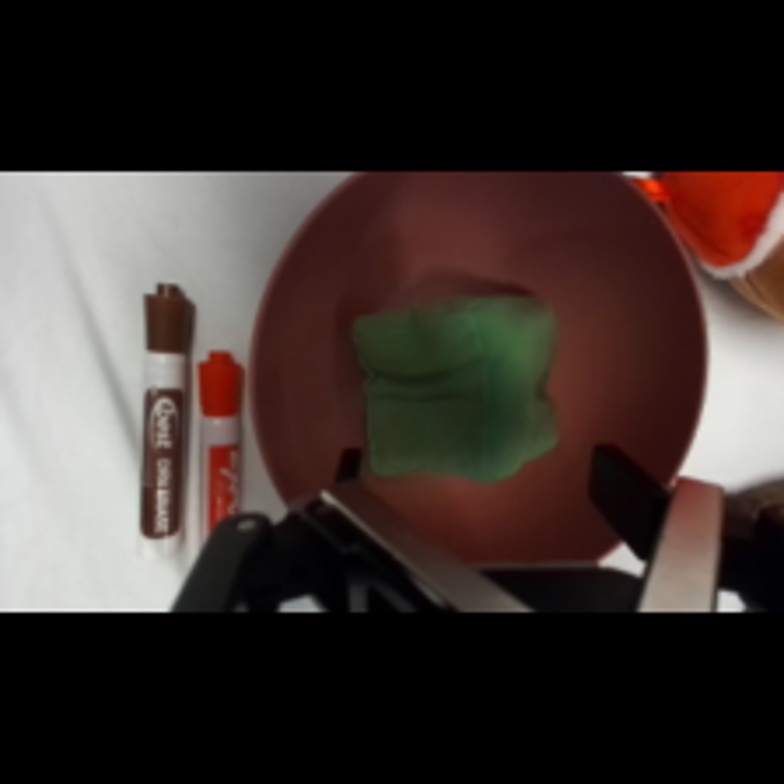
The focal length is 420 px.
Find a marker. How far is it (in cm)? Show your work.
Pixel: (169, 316)
Edge pixels: (165, 554), (170, 285)
Size in pixels = sqrt((170 - 165)**2 + (554 - 285)**2) = 269 px
Actual size ~ 12.2 cm
Depth = focal length * actual size / size in pixels = 420 * 12.2 / 269 = 19.0 cm
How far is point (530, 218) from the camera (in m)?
0.18
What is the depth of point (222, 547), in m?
0.09
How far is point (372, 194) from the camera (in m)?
0.15
